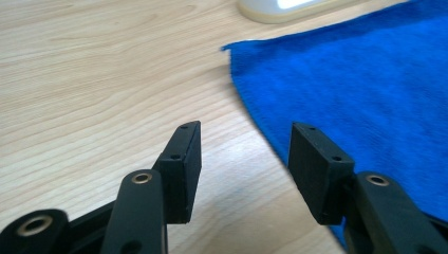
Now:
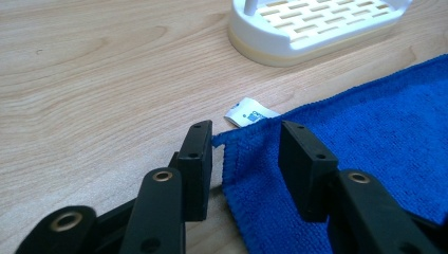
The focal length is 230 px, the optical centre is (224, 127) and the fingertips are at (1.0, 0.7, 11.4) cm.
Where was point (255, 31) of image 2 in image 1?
out of view
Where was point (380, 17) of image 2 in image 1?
out of view
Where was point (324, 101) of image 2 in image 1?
[300, 34]
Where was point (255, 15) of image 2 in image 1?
out of view
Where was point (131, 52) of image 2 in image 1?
[172, 20]
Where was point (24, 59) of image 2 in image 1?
[108, 28]
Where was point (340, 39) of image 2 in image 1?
[321, 2]
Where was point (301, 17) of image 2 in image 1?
out of view
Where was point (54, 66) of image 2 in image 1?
[126, 30]
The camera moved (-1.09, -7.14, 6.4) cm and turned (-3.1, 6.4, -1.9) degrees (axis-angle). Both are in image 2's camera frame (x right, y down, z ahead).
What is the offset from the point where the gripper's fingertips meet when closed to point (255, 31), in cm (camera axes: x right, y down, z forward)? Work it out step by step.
In image 1: out of view, so can't triangulate
Depth by eye: about 14.6 cm
Right of the camera = (x - centre x) * depth / focal length = (255 - 224) * 14.6 / 230 = 2.0 cm
Down from the camera = (y - centre y) * depth / focal length = (31 - 127) * 14.6 / 230 = -6.1 cm
From the fingertips = (right, down, depth) - fingertips = (2.0, -6.1, 14.6) - (1.0, 0.7, 11.4) = (1.0, -6.8, 3.2) cm
Between the fingers? no
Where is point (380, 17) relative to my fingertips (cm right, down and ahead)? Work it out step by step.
In image 1: out of view, so can't triangulate
Depth by eye: about 18.4 cm
Right of the camera: about 12.7 cm
Down from the camera: about -8.9 cm
From the fingertips = (right, down, depth) - fingertips = (12.7, -8.9, 18.4) - (1.0, 0.7, 11.4) = (11.7, -9.6, 7.0) cm
Between the fingers? no
